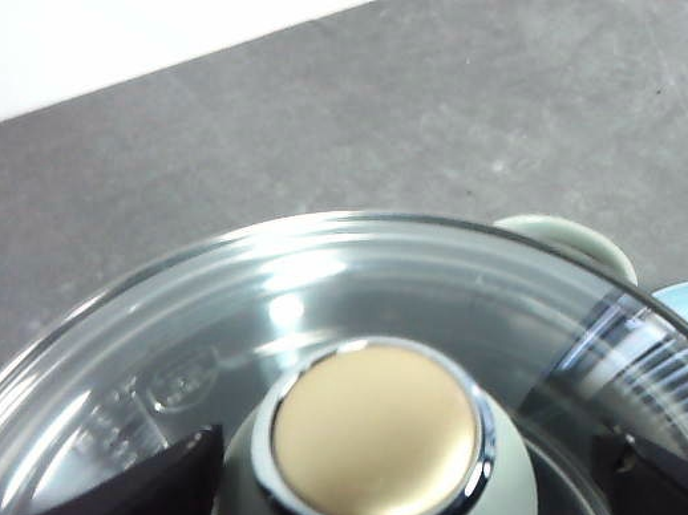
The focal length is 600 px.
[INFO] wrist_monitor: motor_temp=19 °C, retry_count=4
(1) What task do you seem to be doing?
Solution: Probably reaching for or handling a pot lid.
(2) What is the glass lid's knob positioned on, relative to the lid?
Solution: The knob sits on top of the lid, at its middle.
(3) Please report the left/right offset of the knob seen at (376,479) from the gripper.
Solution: 0.6 centimetres left
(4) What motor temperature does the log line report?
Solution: 19 °C
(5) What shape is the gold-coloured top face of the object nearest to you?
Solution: It is round, like a disc.
